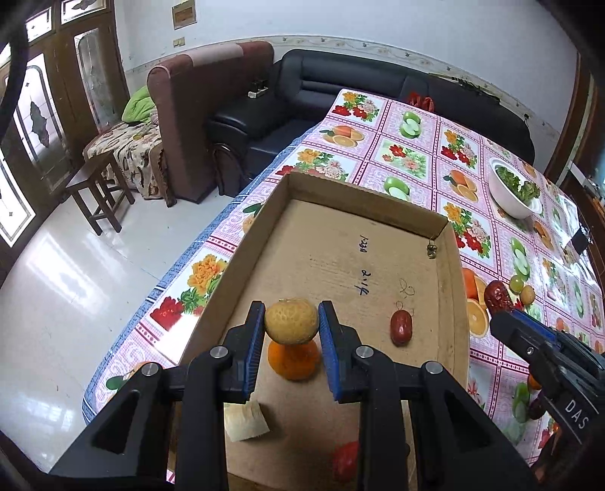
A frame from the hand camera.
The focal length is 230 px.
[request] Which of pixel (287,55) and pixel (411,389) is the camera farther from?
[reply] pixel (287,55)
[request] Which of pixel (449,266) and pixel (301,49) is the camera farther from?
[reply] pixel (301,49)
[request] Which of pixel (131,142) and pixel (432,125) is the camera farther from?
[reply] pixel (131,142)
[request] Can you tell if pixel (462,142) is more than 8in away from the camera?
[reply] Yes.
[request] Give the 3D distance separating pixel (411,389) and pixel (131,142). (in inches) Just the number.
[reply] 75.5
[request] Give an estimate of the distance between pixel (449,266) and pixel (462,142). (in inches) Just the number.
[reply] 14.7
